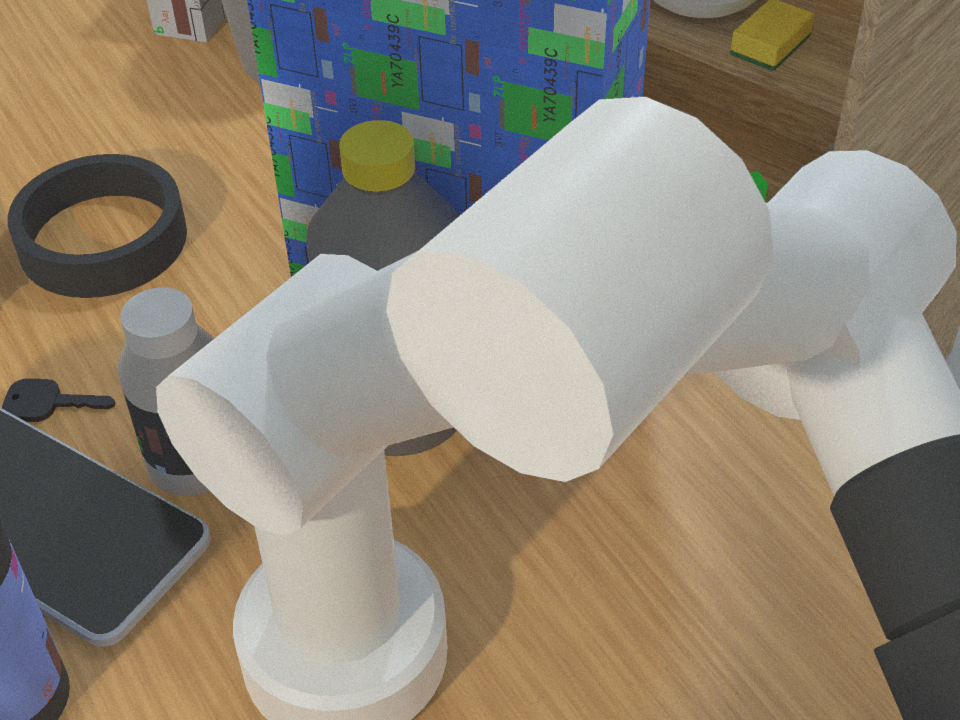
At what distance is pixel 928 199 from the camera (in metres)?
0.466

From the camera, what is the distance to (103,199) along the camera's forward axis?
79.1 centimetres

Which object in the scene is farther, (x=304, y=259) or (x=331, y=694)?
(x=304, y=259)

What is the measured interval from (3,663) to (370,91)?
0.905 ft

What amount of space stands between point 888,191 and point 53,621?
384mm

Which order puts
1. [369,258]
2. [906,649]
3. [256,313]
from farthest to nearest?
[369,258] > [256,313] > [906,649]

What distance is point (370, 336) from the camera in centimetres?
37.5

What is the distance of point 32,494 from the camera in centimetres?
63.5

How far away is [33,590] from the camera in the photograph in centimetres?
59.9

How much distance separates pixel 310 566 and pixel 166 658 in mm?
126

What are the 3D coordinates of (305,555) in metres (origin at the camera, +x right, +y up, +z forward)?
(-0.061, -0.069, 0.490)

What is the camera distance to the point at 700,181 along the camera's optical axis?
32.2 centimetres

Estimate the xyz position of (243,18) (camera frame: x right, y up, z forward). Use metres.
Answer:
(-0.140, 0.202, 0.826)

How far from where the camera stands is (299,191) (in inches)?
26.12

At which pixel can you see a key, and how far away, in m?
(46,399), 0.681 m

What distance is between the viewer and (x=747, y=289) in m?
0.335

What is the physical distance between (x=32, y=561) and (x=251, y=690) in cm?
12.5

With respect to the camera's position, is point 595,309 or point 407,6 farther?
point 407,6
